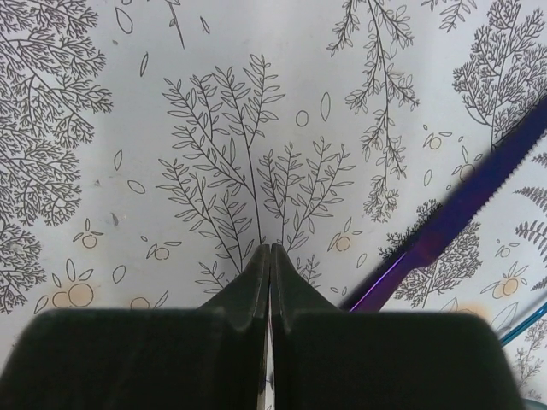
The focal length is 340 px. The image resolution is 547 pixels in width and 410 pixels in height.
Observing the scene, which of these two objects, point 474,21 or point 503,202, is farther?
point 503,202

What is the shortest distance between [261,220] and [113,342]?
11.8 cm

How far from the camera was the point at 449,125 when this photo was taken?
0.16 m

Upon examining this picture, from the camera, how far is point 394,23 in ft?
0.45

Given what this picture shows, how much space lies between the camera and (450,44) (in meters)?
0.15

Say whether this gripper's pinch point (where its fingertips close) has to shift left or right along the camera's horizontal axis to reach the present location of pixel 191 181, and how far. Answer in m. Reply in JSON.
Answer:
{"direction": "left", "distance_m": 0.032}

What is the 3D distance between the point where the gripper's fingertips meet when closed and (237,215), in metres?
0.02

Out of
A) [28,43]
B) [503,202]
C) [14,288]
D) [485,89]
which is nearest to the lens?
[28,43]

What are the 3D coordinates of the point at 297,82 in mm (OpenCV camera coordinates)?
(9, -51, 136)

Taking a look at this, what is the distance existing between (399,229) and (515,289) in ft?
0.31

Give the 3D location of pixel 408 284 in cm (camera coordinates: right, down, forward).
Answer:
(7.2, 4.0, 17.7)

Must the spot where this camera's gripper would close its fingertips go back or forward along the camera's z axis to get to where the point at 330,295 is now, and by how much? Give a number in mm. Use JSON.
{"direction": "forward", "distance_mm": 19}

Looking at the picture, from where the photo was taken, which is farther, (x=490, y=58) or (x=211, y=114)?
(x=490, y=58)

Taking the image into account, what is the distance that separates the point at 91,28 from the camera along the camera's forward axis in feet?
0.38

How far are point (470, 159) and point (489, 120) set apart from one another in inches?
0.80

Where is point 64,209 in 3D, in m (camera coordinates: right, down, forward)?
(-0.081, 0.000, 0.129)

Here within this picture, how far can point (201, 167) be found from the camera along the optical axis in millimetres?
137

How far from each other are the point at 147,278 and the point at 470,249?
0.17m

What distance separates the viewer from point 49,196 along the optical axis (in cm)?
12.7

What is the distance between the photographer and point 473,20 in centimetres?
14.5

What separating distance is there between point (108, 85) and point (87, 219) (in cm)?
5.2

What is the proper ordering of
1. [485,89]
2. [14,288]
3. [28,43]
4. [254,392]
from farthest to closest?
[485,89]
[14,288]
[28,43]
[254,392]

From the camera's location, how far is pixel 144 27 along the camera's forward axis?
4.68 inches

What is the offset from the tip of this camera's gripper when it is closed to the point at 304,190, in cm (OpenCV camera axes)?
(1.5, -2.7, 0.0)

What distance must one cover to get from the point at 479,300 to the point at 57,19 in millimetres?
238

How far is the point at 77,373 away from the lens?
0.03 metres
